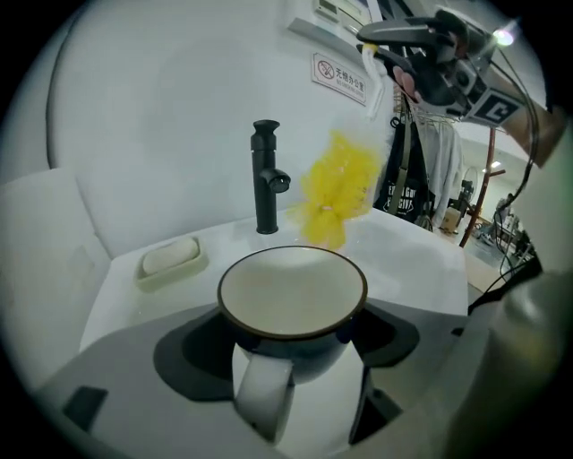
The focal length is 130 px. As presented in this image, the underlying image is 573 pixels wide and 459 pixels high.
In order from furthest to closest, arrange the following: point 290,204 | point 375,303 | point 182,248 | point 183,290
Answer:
point 290,204
point 182,248
point 183,290
point 375,303

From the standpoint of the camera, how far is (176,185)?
0.748ft

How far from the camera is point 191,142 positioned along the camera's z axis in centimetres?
20.8

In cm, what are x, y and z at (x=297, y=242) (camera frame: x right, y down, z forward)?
(1.7, 2.1, 24.7)

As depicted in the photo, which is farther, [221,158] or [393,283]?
[221,158]

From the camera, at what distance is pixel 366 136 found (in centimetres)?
41.4

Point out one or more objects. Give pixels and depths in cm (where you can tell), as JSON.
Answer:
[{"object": "soap dish", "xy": [174, 275], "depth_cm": 15.7}, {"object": "black faucet", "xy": [267, 177], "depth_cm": 16.3}, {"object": "cup", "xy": [294, 291]}]

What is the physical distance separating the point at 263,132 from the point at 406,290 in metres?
0.309

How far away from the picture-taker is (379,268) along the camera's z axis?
0.641ft

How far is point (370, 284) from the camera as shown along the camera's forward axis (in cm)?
17.2

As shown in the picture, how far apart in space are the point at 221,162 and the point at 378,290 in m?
0.370

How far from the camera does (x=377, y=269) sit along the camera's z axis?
19.5 centimetres

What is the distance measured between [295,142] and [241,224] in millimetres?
248

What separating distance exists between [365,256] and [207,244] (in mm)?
293

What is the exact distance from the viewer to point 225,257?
208mm

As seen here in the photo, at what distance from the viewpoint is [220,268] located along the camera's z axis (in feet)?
0.621

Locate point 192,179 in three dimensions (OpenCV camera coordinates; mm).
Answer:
(-202, -109, 241)

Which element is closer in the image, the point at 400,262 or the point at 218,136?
the point at 400,262
